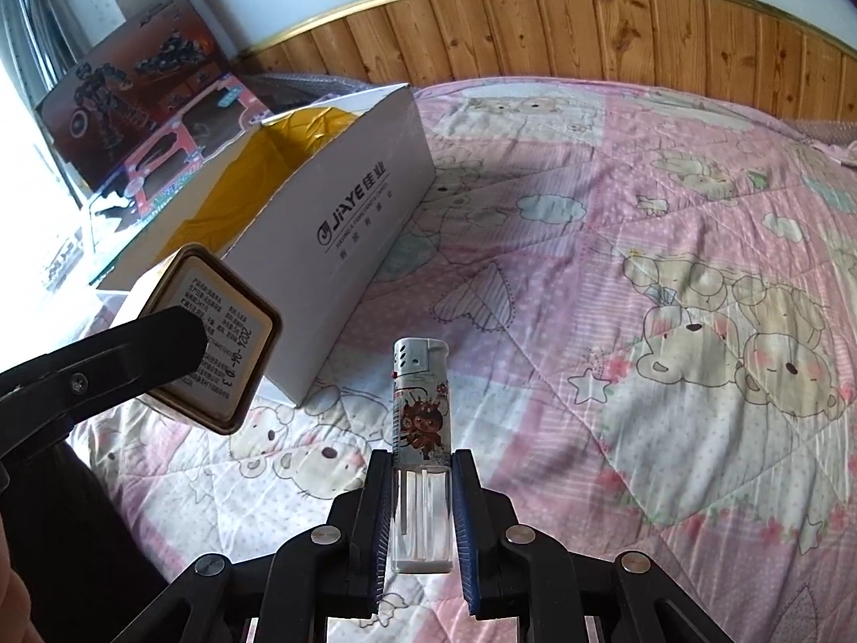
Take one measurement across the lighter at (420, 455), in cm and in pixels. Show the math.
Physical size ≈ 1.8 cm
Endpoints: (392, 455), (450, 455)
Apparent size = 450 - 392 = 58 px
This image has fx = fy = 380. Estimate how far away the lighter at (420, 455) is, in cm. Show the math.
Distance from the camera = focal length × physical size / apparent size = 380 × 1.8 / 58 = 11.8 cm
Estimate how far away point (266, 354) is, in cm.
11.9
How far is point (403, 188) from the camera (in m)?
0.341
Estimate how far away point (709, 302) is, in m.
0.221
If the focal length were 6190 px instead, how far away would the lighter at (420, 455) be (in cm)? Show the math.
Distance from the camera = focal length × physical size / apparent size = 6190 × 1.8 / 58 = 192.1 cm
